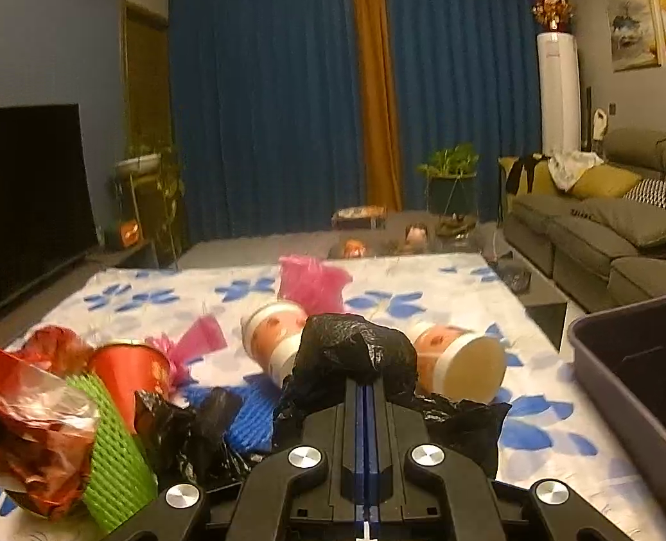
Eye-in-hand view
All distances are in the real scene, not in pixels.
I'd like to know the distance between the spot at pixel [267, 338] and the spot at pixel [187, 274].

About 1.4 feet.

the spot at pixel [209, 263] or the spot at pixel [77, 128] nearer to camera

The spot at pixel [77, 128], I think.

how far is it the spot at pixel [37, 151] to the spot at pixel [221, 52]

Approximately 6.8 feet.

